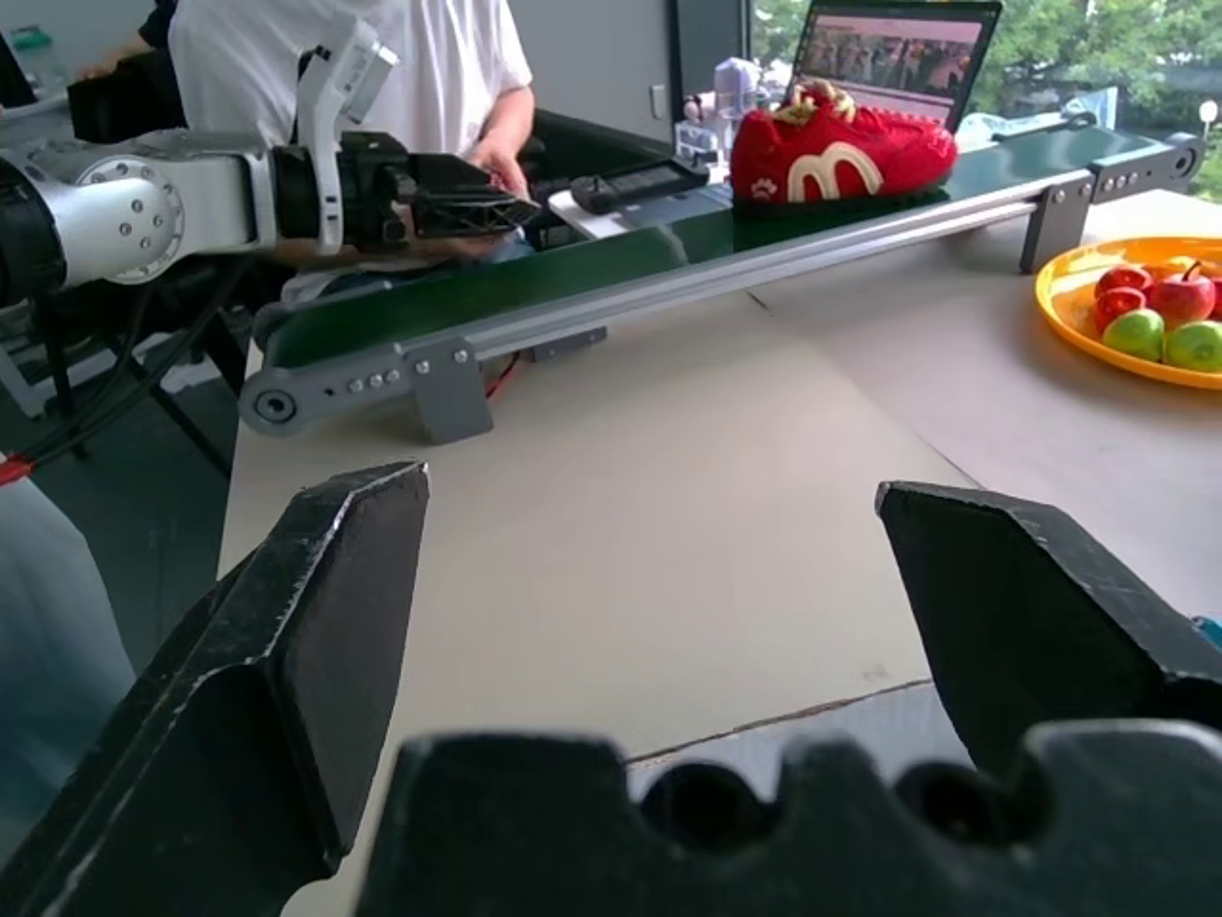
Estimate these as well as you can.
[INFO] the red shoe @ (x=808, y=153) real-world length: 139 mm
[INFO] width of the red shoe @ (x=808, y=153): 74 mm
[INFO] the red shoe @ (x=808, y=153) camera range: 484 mm
